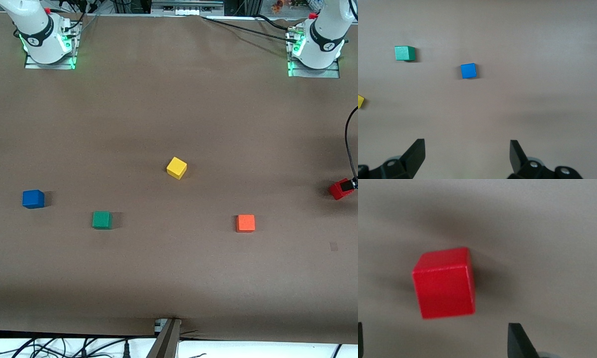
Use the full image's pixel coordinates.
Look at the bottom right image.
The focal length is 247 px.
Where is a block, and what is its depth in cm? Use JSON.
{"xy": [443, 282], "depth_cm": 20.9}
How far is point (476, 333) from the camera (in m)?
0.279
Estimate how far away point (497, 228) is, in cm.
24.4
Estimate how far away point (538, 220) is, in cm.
23.8
